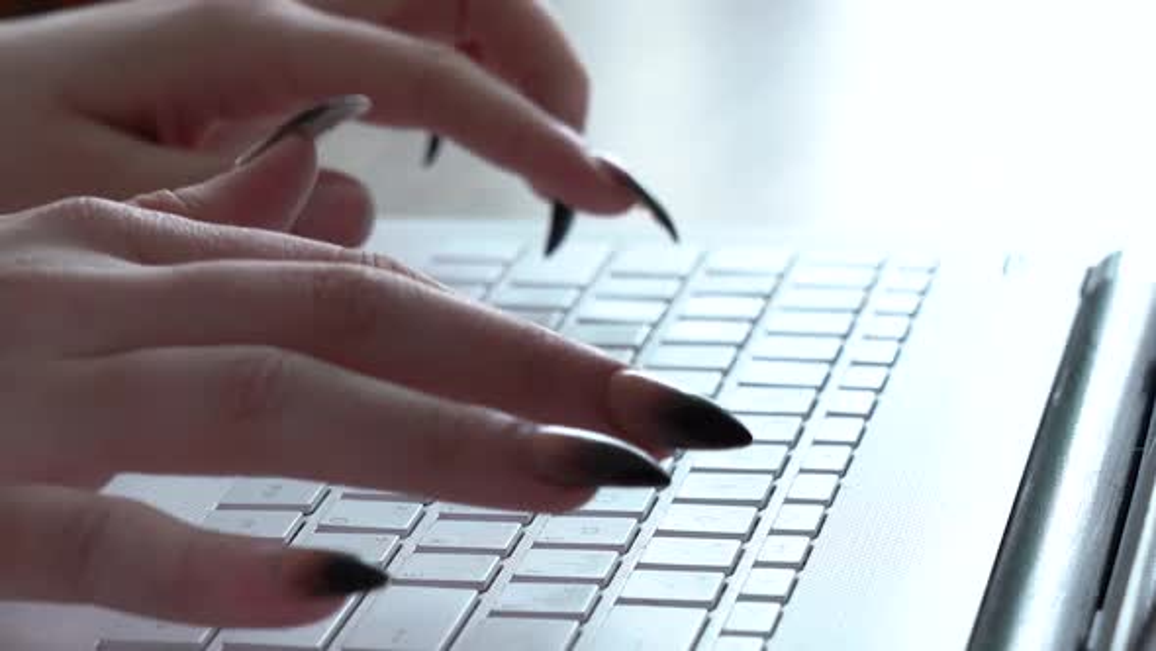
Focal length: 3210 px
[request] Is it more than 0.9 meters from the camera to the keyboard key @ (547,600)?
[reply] No
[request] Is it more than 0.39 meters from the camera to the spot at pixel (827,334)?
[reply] Yes
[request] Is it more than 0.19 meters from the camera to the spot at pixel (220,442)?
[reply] Yes
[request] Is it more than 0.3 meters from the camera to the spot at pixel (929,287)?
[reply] Yes
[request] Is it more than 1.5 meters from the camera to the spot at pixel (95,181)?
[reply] No
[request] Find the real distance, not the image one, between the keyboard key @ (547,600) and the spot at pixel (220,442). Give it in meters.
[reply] About 0.056 meters
